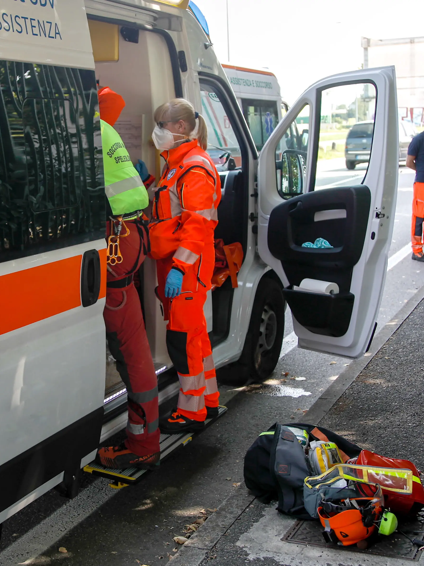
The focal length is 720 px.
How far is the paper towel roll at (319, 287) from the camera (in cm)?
451.6
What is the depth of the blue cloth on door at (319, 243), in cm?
448.8
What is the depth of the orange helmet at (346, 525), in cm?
296.9
